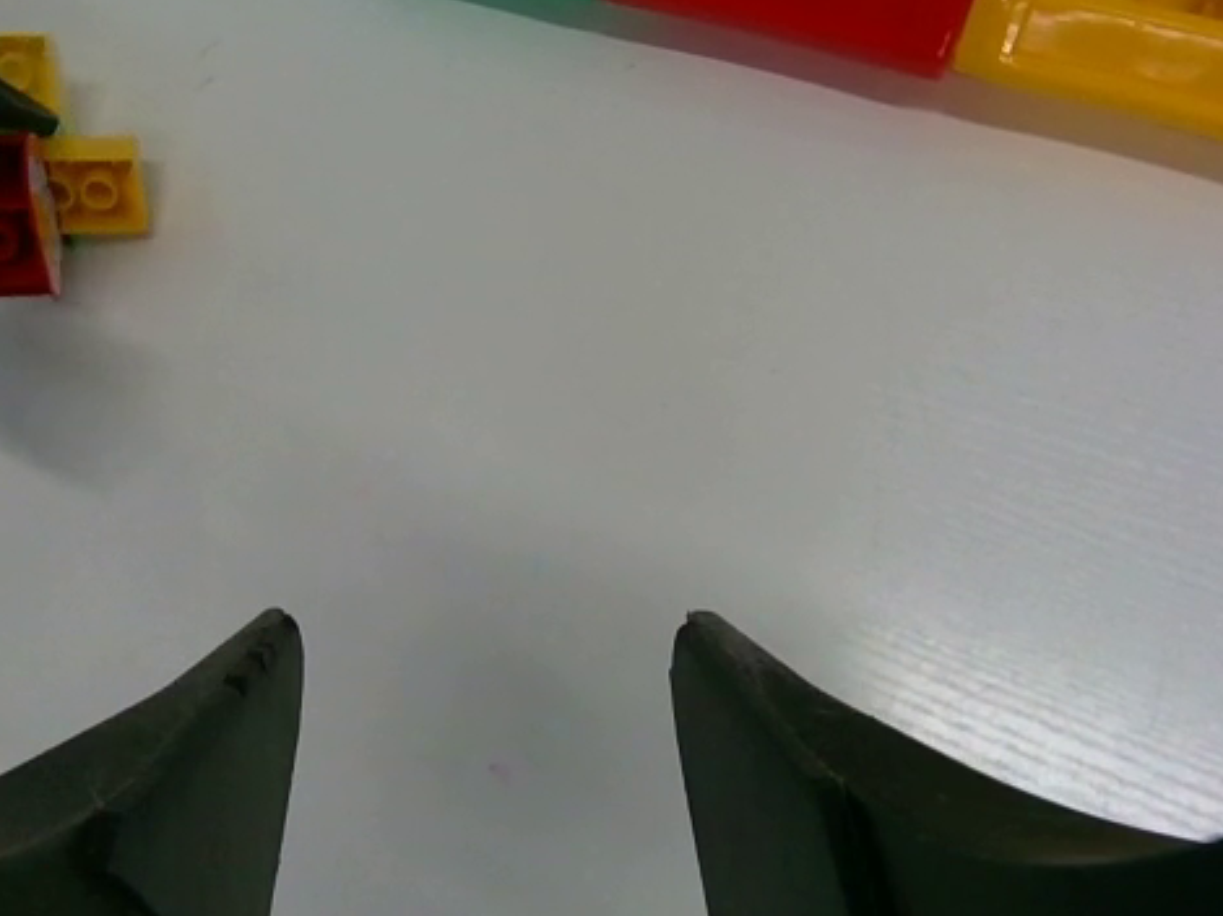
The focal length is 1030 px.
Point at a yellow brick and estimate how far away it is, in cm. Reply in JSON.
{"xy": [97, 180], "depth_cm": 39.6}
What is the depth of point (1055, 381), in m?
0.315
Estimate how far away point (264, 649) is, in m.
0.126
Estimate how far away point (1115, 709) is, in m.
0.294
